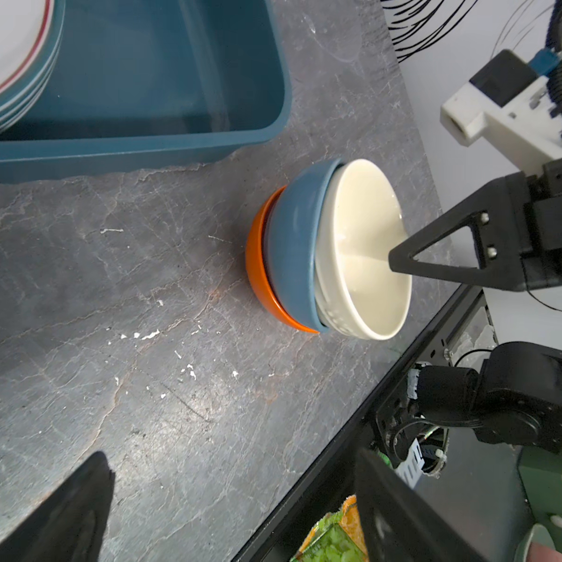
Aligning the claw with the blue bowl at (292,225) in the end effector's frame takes 3.8 cm to the right and 3.1 cm up.
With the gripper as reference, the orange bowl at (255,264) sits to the right.
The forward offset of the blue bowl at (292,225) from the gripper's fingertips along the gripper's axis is 13.0 cm.
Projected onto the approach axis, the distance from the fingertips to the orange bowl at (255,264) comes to 14.9 cm.
